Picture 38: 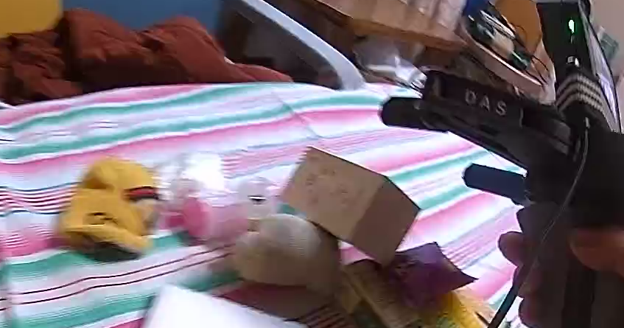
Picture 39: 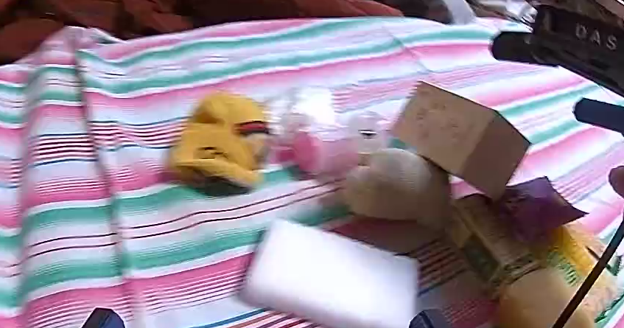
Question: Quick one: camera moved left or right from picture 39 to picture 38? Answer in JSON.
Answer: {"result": "right"}

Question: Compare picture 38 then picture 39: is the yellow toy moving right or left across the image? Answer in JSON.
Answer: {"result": "right"}

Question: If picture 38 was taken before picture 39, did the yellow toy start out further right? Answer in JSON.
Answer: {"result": "no"}

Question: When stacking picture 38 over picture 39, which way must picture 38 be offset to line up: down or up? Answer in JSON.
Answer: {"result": "up"}

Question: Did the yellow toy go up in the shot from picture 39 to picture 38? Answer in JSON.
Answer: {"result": "no"}

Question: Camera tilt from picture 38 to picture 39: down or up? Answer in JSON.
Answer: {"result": "down"}

